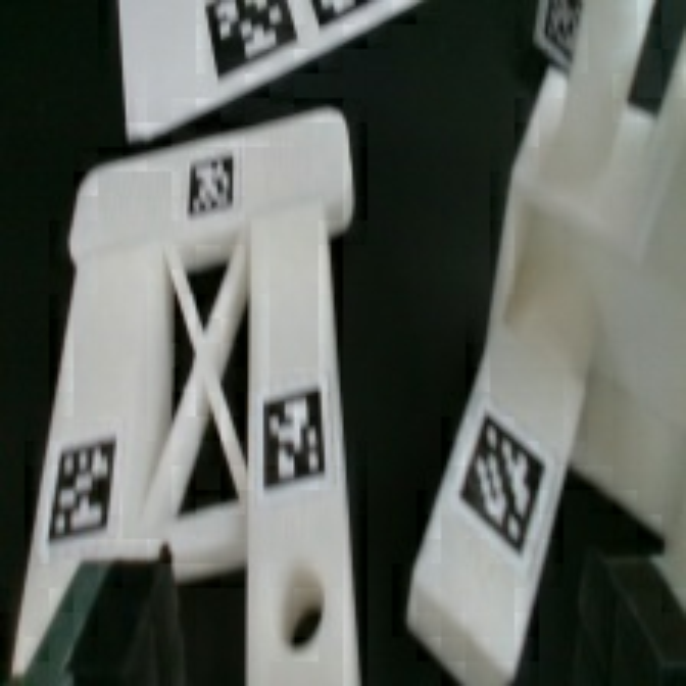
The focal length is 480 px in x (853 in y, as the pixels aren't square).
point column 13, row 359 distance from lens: 0.223m
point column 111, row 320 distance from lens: 0.187m
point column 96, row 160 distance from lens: 0.265m
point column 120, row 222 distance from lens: 0.216m
